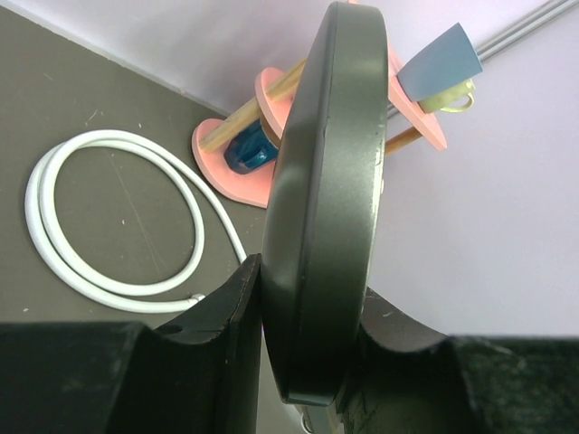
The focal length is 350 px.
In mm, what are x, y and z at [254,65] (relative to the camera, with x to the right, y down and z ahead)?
(-82, -317, 733)

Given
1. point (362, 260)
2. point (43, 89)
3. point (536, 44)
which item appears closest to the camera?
point (362, 260)

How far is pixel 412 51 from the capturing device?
0.801 meters

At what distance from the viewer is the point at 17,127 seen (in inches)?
16.69

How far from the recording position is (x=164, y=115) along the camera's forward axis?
63.9 cm

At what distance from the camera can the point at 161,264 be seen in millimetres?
503

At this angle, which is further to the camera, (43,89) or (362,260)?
(43,89)

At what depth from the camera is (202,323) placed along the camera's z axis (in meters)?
0.081

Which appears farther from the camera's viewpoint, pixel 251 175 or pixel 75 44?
pixel 251 175

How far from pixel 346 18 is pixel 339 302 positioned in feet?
0.235

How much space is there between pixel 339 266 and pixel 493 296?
817 mm

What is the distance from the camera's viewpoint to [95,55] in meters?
0.568

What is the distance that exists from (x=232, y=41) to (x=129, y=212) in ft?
1.268

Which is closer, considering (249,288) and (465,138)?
(249,288)

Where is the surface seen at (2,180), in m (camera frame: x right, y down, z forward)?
(-0.323, -0.041, 0.387)

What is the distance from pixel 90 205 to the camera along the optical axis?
457 mm

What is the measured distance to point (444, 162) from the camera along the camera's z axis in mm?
866

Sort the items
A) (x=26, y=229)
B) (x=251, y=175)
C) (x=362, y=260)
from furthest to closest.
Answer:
(x=251, y=175), (x=26, y=229), (x=362, y=260)

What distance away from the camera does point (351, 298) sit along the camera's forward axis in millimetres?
79

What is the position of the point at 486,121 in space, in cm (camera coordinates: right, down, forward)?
(45.0, -22.5, 82.1)

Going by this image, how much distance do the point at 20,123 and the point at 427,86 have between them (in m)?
0.557

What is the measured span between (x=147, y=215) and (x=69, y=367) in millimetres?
523

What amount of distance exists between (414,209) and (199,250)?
1.874 feet
